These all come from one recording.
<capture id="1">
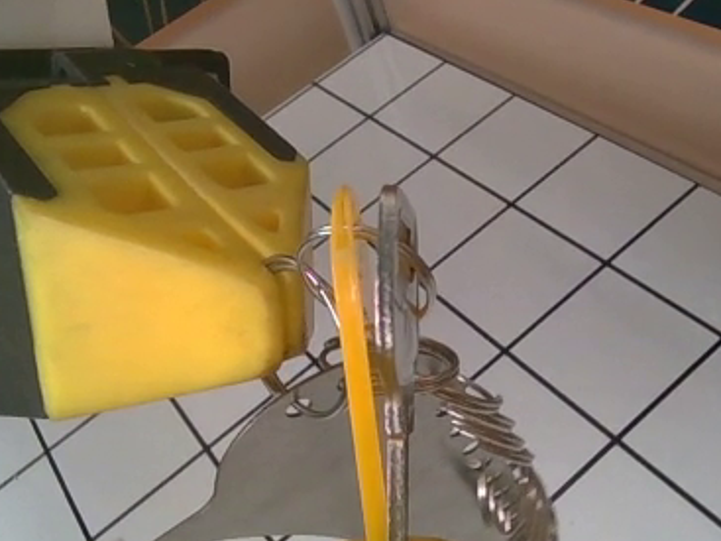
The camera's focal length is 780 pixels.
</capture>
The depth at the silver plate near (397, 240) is 3.4 inches.
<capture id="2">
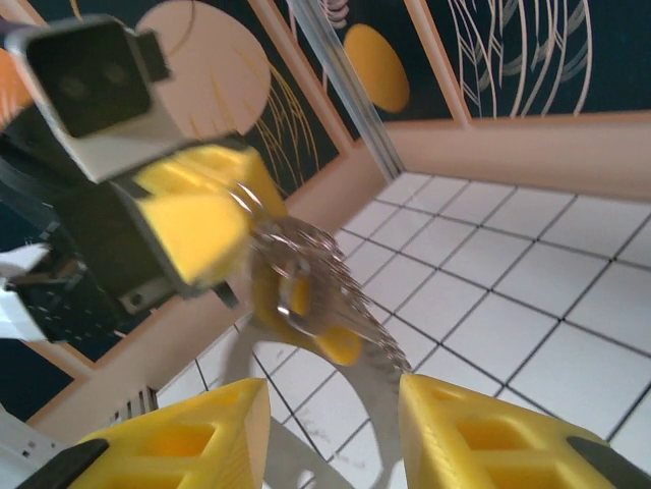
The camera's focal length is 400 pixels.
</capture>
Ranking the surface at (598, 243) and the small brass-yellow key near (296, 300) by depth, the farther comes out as the surface at (598, 243).
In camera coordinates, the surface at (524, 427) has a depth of 2.6 inches.
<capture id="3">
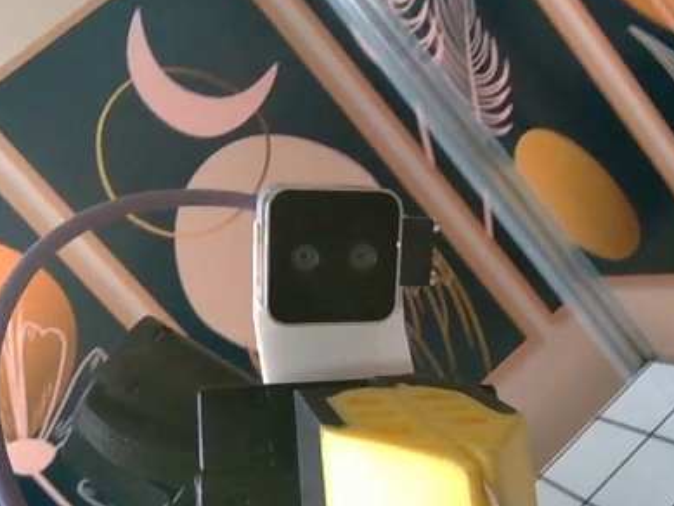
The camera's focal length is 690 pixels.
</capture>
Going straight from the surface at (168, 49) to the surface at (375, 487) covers 28.5 inches.
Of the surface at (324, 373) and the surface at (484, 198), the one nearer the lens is the surface at (324, 373).
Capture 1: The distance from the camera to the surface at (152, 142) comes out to 5.1 inches.
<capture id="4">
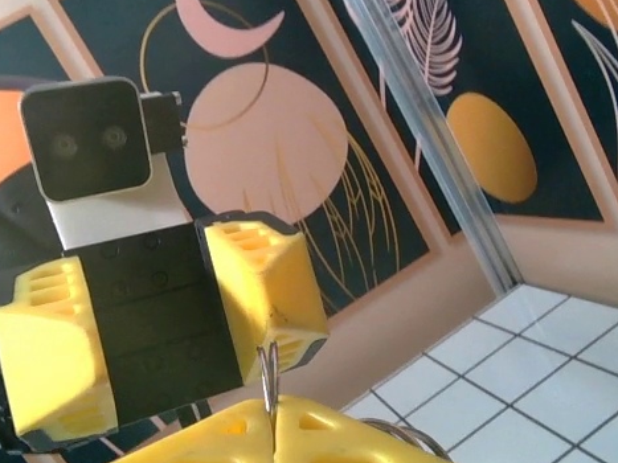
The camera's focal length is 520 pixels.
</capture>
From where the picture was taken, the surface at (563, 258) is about 30.9 inches away.
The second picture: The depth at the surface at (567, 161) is 22.9 inches.
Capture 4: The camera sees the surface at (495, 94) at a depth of 27.9 inches.
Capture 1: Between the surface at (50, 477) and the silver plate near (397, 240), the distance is 22.6 inches.
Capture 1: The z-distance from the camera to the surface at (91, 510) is 21.7 inches.
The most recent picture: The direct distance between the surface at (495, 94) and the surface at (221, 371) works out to 24.6 inches.
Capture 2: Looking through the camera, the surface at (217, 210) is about 5.3 inches away.
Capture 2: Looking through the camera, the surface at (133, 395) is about 32.0 inches away.
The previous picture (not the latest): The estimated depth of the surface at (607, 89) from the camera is 23.5 inches.
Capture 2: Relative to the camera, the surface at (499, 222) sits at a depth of 24.4 inches.
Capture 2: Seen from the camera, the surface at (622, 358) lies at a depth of 15.1 inches.
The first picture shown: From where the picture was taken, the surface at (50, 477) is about 23.0 inches away.
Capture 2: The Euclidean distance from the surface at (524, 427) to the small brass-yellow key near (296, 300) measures 3.4 inches.
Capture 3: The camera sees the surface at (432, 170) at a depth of 32.8 inches.
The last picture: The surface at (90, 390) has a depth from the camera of 4.6 inches.
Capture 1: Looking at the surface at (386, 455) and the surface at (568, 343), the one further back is the surface at (568, 343).
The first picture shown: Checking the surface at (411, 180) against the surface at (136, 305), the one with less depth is the surface at (136, 305).
